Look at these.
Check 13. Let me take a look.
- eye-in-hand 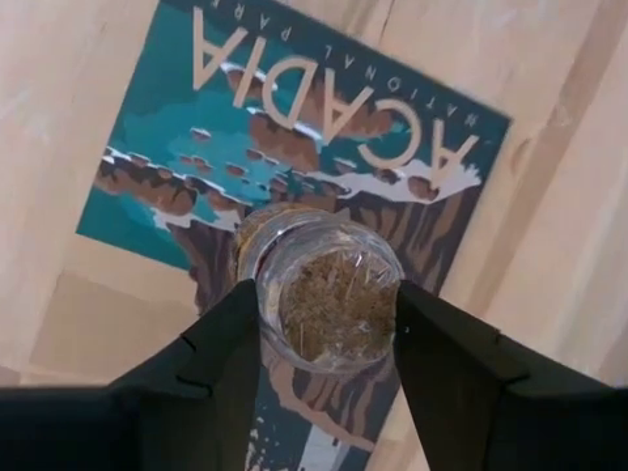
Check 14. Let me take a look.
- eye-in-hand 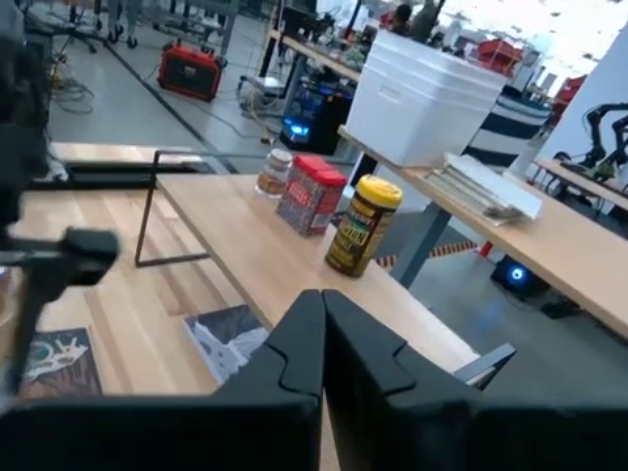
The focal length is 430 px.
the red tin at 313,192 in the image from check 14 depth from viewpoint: 50.6 centimetres
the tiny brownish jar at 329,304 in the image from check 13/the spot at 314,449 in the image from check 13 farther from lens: the spot at 314,449 in the image from check 13
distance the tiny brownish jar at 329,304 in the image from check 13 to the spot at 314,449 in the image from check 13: 12.0 centimetres
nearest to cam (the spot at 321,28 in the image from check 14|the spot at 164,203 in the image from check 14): the spot at 164,203 in the image from check 14
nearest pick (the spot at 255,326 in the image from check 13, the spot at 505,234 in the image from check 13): the spot at 255,326 in the image from check 13
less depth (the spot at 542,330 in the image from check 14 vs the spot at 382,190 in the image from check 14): the spot at 382,190 in the image from check 14
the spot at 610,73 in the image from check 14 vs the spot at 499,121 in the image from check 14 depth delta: 191.1 centimetres
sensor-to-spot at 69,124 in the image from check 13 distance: 16.5 centimetres
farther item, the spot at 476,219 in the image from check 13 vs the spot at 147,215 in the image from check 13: the spot at 476,219 in the image from check 13
